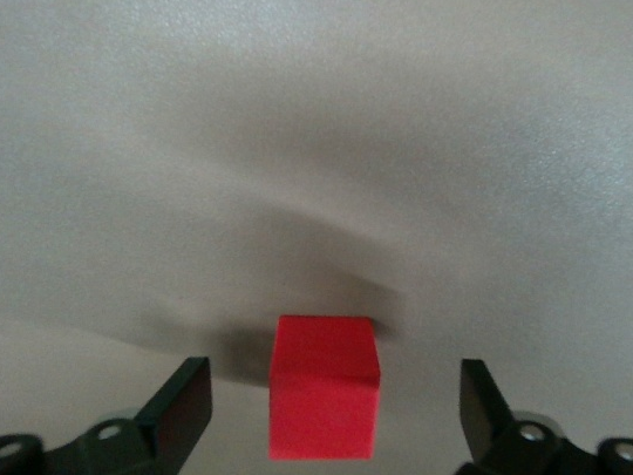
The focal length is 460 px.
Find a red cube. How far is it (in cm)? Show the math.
Pixel: (326, 365)
Edge pixels: (324, 317), (324, 459)
Size in the image = 459 - 317 = 142 px
Actual size ≈ 4.7 cm
Distance from the camera = focal length × actual size / size in the image = 460 × 4.7 / 142 = 15.2 cm
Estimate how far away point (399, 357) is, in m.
0.178
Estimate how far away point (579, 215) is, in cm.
16.4
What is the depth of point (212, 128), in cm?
14.5
